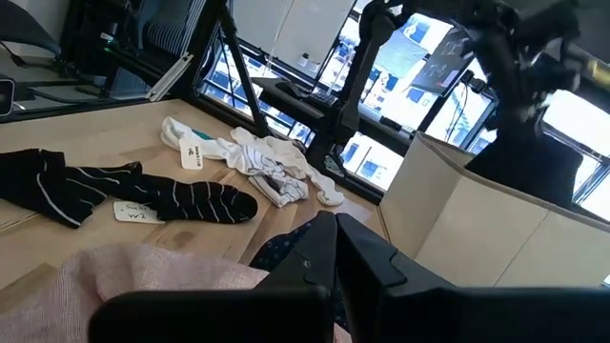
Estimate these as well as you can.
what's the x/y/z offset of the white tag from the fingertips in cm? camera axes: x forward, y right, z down (22.2, -20.5, 2.4)
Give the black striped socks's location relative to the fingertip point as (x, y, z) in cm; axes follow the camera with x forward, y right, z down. (22.9, -22.7, 0.3)
